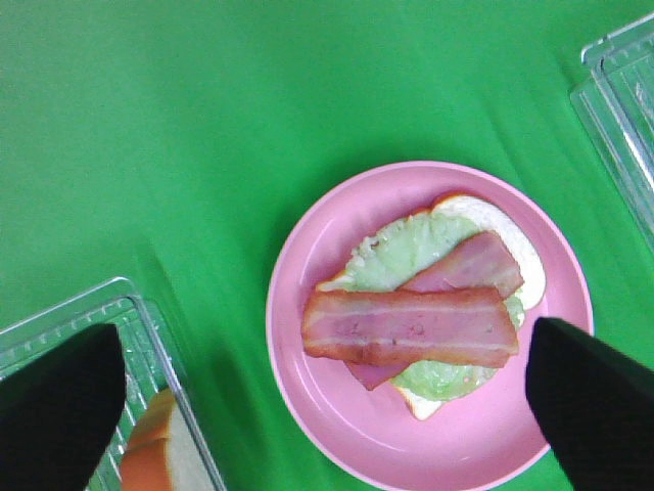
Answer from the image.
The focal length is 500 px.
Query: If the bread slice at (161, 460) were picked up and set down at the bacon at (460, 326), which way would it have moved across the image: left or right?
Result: right
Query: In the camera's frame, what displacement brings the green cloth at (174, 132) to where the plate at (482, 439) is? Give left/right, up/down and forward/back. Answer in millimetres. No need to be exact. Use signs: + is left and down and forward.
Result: (-209, +205, -20)
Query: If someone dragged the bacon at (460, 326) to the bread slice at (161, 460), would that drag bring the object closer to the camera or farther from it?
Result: closer
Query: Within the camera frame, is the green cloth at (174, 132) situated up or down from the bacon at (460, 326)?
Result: up
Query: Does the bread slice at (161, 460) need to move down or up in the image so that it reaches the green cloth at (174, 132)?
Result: up
